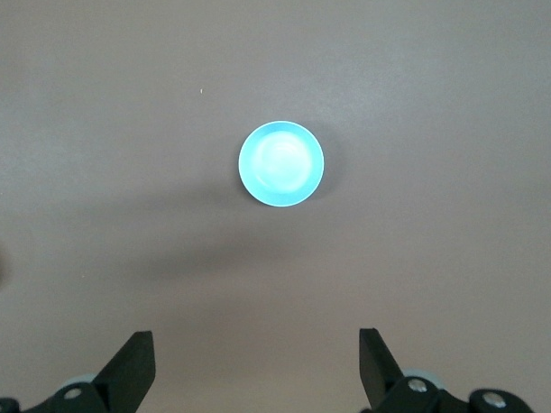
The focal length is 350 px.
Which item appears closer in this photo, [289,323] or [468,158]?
[468,158]

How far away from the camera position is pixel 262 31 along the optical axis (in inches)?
19.66

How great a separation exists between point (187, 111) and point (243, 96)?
8.8 cm

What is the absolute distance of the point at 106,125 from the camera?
20.93 inches

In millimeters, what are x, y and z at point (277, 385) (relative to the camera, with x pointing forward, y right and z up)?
(605, 3, -313)

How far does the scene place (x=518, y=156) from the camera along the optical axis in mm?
518

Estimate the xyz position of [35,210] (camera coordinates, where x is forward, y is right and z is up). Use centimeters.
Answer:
(56.0, -38.5, -0.6)

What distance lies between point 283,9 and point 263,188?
0.258 metres

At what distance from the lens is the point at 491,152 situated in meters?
0.519

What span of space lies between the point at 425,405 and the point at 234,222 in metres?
0.472

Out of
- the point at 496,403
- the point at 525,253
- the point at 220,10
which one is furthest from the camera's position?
the point at 525,253

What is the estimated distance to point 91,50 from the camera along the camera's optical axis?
512 mm

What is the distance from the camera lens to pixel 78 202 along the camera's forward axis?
1.823 feet

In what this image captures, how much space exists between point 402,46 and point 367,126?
0.399ft

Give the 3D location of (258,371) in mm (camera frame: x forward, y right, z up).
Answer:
(601, -30, -287)

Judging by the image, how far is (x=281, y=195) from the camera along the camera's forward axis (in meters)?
0.533

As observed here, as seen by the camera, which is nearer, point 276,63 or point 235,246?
point 276,63

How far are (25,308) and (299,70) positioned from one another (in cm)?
59.9

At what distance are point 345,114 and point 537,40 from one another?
286 millimetres

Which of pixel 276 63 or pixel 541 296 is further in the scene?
pixel 541 296

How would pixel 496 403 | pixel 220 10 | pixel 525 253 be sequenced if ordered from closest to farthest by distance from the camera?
pixel 496 403, pixel 220 10, pixel 525 253

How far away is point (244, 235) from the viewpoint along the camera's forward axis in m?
0.557

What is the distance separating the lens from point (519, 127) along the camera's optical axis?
0.510 metres
